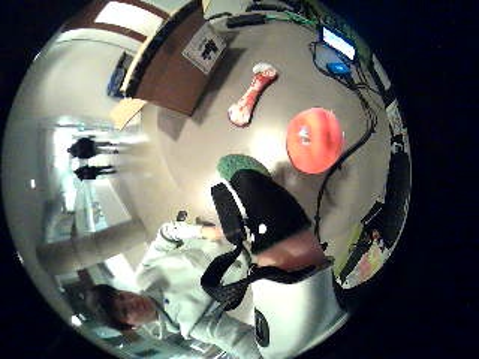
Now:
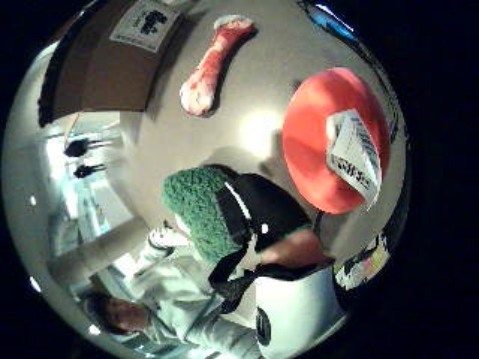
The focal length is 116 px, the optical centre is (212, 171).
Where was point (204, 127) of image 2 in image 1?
[241, 136]
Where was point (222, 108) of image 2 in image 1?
[253, 124]
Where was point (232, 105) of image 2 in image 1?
[261, 123]
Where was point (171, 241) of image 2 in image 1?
[184, 233]
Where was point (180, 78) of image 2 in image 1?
[227, 100]
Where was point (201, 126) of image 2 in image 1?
[239, 134]
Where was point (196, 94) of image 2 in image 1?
[242, 114]
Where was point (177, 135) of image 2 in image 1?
[219, 137]
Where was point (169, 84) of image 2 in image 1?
[216, 101]
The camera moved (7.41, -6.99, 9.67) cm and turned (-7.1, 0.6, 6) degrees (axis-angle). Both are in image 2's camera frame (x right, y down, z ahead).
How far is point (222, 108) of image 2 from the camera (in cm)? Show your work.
Same point in image 1: (253, 124)
Lens distortion: too large to triangulate
Depth by eye ≈ 16.0 cm
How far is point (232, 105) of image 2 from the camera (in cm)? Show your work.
Same point in image 1: (261, 123)
Lens distortion: too large to triangulate
Depth by eye ≈ 15.1 cm
